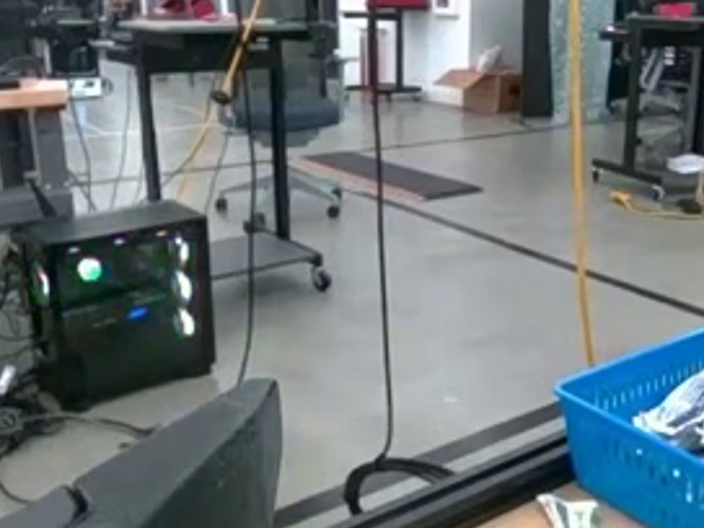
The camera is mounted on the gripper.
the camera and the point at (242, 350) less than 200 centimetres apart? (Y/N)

N.

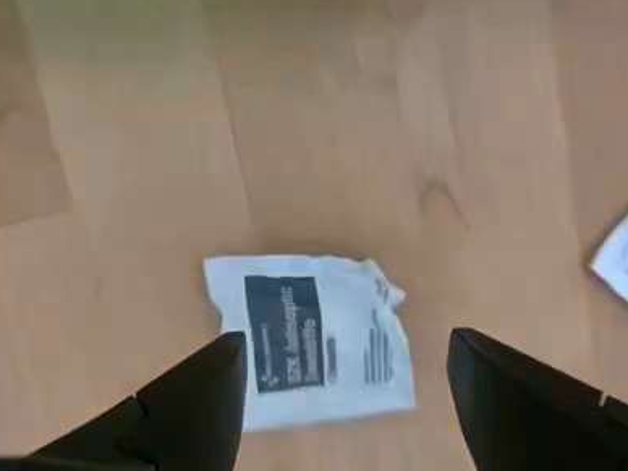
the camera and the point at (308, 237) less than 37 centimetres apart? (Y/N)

Y.

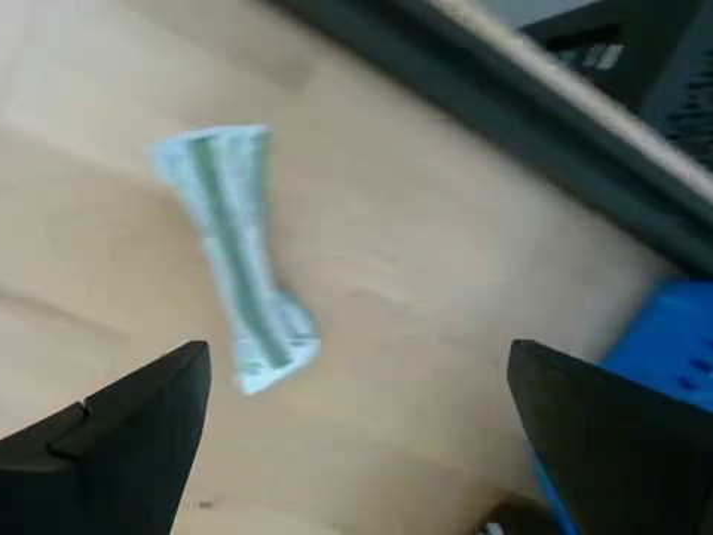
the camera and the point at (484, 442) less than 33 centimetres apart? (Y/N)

Y.

